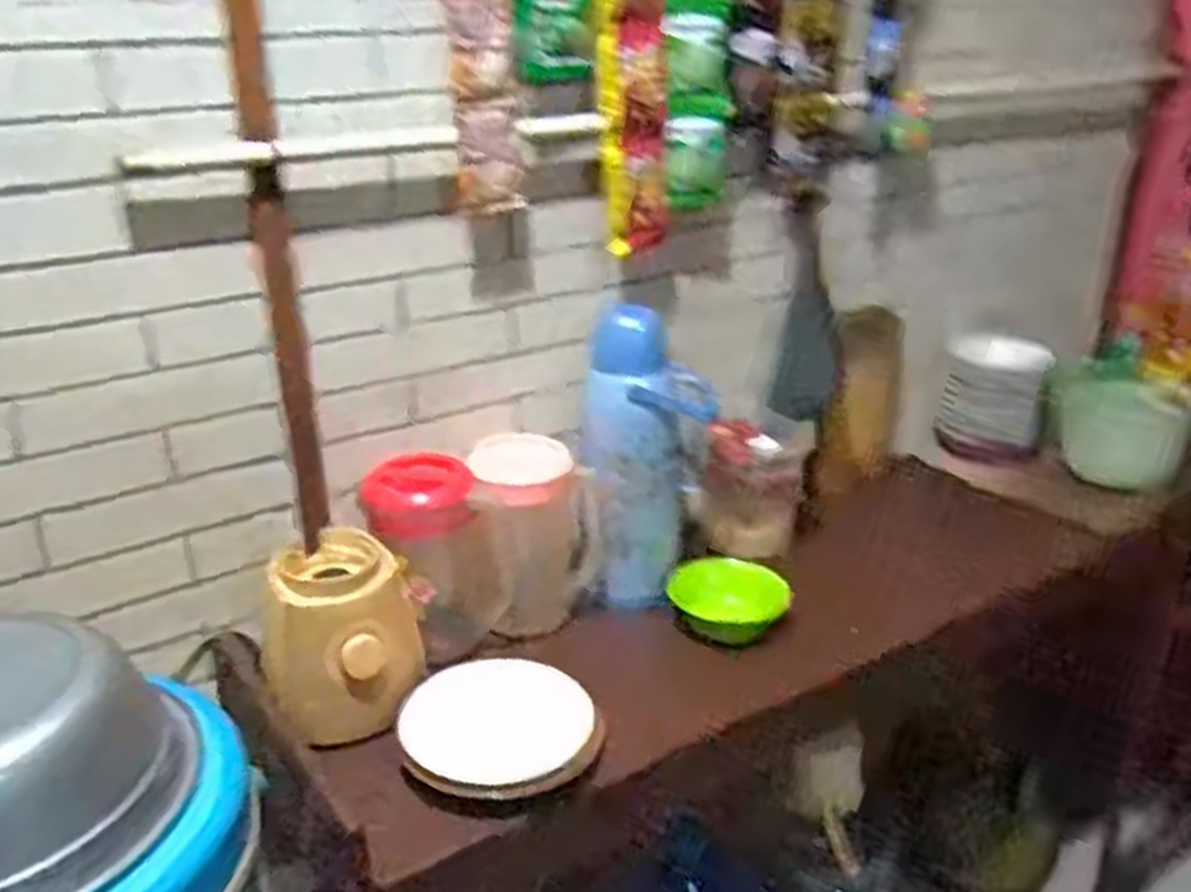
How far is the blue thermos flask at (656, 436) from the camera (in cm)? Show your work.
Endpoints: (652, 308), (622, 609)
True span ≈ 39.0 cm
Span in pixels = √((652 - 622)² + (609 - 308)²) = 302 px
Focal length ≈ 1060 px
Distance from the camera = focal length × true span / span in pixels = 1060 × 39.0 / 302 = 136.9 cm
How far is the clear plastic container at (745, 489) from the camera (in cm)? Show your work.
Endpoints: (745, 420), (746, 560)
True span ≈ 20.4 cm
Span in pixels = √((746 - 745)² + (560 - 420)²) = 140 px
Distance from the camera = focal length × true span / span in pixels = 1060 × 20.4 / 140 = 154.5 cm
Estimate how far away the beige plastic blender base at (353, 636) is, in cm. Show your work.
Endpoints: (340, 525), (340, 746)
True span ≈ 24.4 cm
Span in pixels = 746 - 525 = 221 px
Distance from the camera = focal length × true span / span in pixels = 1060 × 24.4 / 221 = 117.0 cm
